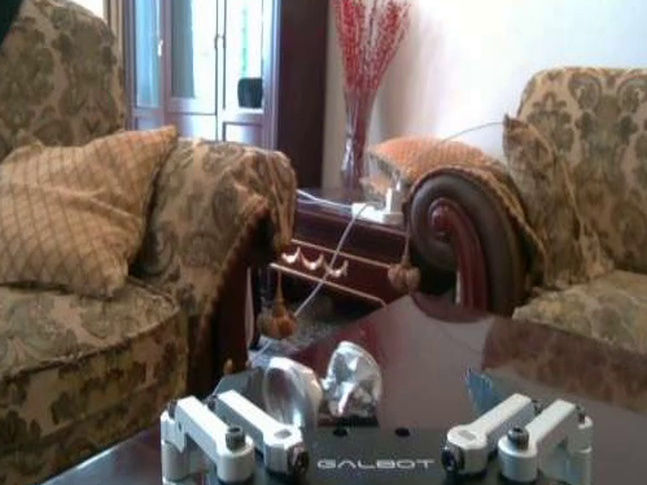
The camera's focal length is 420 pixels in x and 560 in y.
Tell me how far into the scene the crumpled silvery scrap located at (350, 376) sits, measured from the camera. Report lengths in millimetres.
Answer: 345 millimetres.
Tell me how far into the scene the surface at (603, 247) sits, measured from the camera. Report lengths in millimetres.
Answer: 1346 millimetres.
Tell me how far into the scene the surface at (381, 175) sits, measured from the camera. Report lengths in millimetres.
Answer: 1754 millimetres.
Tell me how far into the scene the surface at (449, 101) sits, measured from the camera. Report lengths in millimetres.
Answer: 2007 millimetres.
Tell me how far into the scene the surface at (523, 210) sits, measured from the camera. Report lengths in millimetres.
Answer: 1121 millimetres.
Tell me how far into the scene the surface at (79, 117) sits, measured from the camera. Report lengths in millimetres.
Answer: 1203 millimetres.
